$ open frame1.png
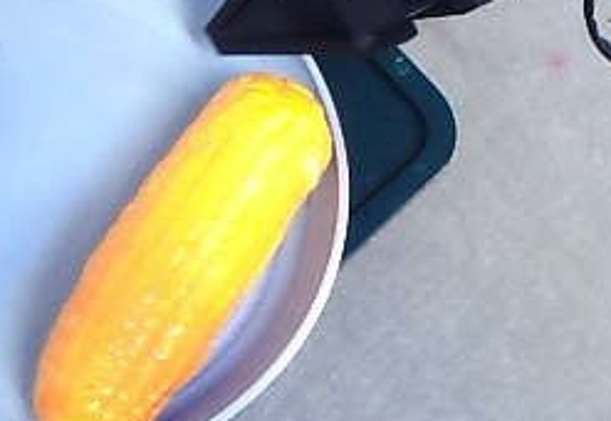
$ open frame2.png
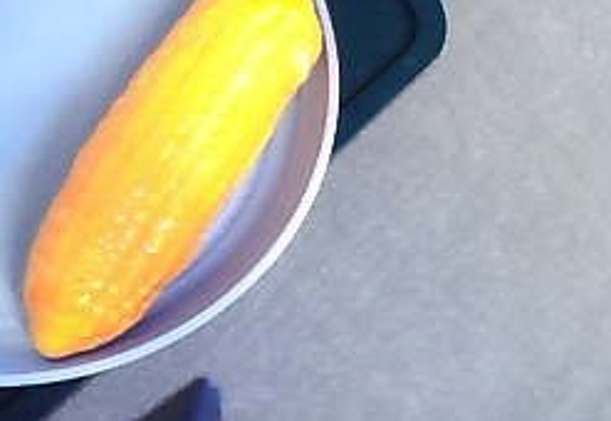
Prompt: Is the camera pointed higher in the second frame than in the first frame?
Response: no

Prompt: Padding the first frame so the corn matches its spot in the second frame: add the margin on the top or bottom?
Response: bottom

